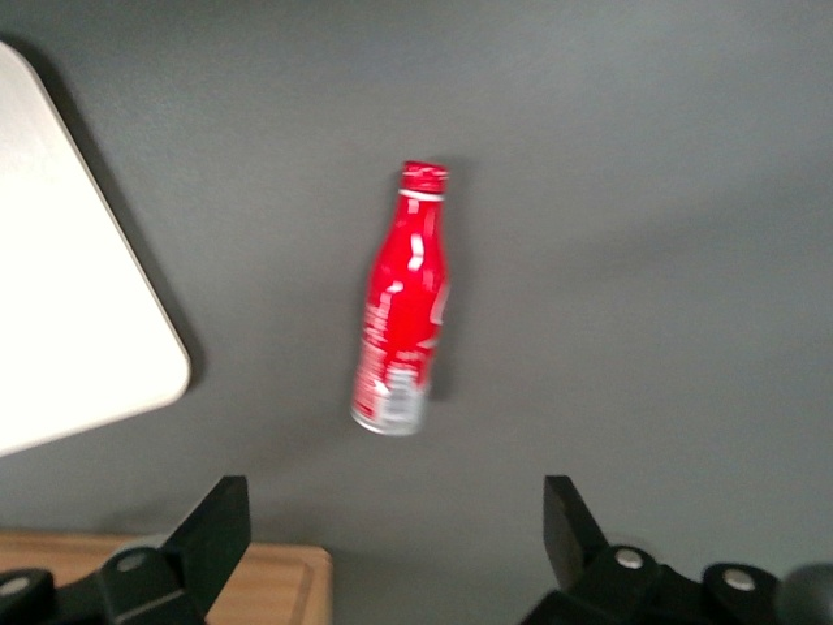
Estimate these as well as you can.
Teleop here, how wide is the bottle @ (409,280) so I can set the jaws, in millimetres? 53 mm
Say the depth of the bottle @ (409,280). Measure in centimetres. 32.6 cm
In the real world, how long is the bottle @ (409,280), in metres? 0.192 m
